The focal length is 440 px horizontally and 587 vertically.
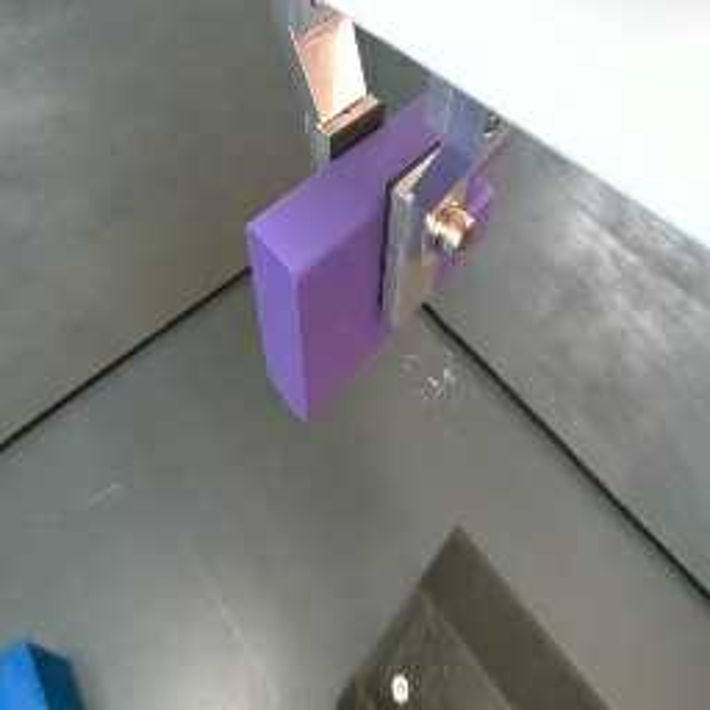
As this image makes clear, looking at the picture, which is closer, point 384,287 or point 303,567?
point 384,287

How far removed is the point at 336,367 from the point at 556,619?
24.3 centimetres

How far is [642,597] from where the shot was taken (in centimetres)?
30.3

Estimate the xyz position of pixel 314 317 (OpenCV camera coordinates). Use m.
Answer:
(-0.009, -0.009, 0.124)

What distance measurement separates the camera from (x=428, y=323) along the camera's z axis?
1.310ft

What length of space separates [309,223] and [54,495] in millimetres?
280

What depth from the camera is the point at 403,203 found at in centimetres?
12.1

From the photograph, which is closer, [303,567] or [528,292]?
[303,567]

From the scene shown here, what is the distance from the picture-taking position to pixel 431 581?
0.284 m

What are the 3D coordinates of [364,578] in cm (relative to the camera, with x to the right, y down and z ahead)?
(1.2, 11.2, 29.3)

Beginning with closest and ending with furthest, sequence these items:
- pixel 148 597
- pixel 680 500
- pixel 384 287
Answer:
pixel 384 287 → pixel 148 597 → pixel 680 500

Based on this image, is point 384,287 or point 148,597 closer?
point 384,287

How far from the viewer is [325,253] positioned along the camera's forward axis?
11.6cm

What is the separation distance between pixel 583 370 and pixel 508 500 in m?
0.098

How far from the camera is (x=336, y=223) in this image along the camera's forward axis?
0.394 feet

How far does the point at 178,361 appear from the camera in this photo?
35.5 cm

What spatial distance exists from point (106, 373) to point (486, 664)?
318 millimetres

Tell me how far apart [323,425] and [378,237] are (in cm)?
22.3

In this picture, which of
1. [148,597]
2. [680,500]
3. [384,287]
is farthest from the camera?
[680,500]

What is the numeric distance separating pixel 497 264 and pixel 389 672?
9.93 inches

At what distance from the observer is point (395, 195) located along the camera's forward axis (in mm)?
122

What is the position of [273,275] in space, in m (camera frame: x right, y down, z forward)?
(-0.020, -0.017, 0.120)

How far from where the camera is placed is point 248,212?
0.394m
